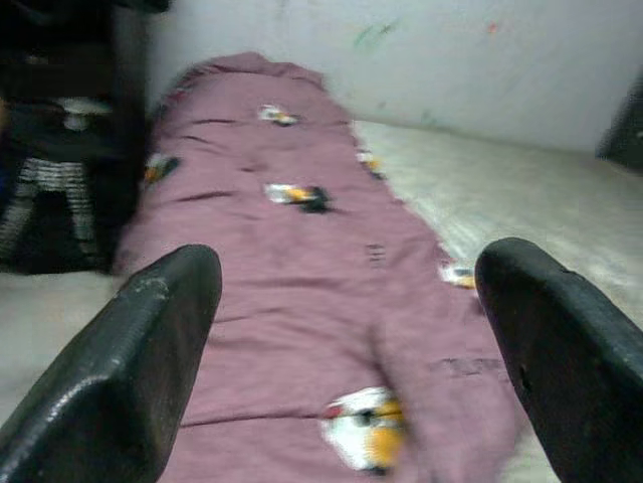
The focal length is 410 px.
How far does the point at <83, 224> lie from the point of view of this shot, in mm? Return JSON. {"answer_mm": 1025}
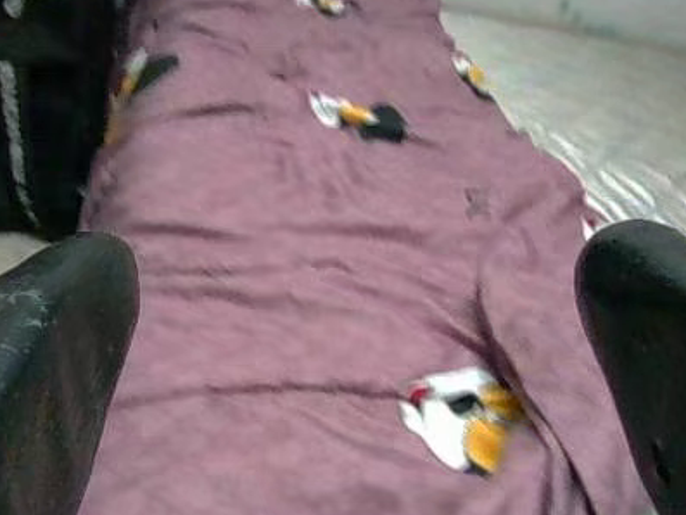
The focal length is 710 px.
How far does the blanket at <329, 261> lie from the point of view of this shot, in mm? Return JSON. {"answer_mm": 574}
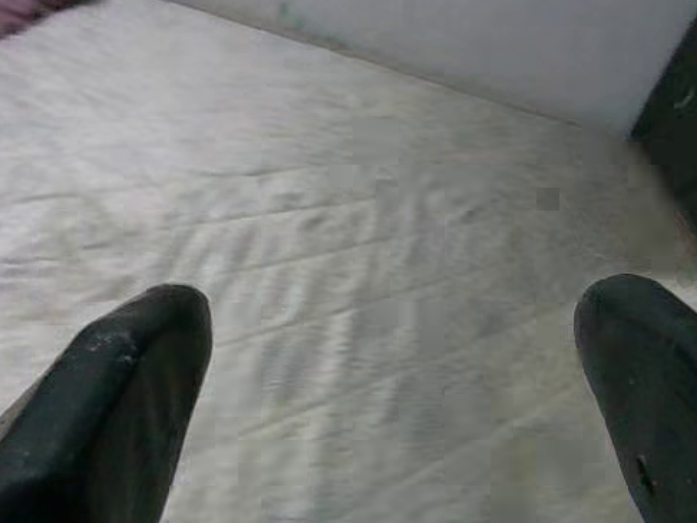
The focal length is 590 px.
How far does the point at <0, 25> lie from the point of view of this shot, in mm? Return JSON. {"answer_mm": 1004}
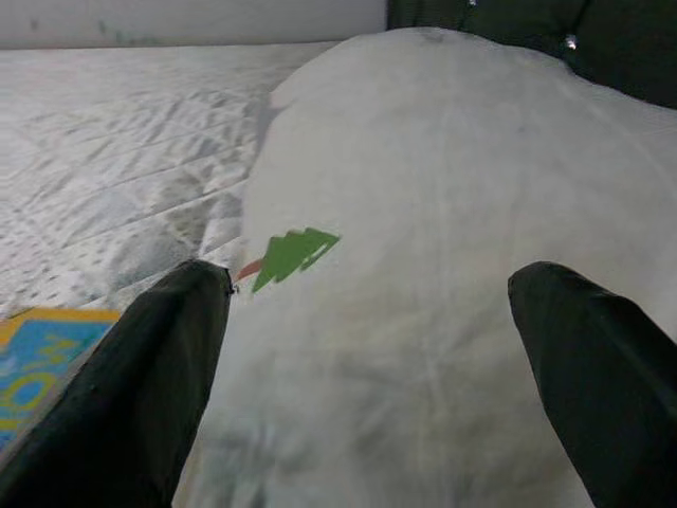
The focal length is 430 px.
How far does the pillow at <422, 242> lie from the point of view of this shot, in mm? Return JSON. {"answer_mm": 200}
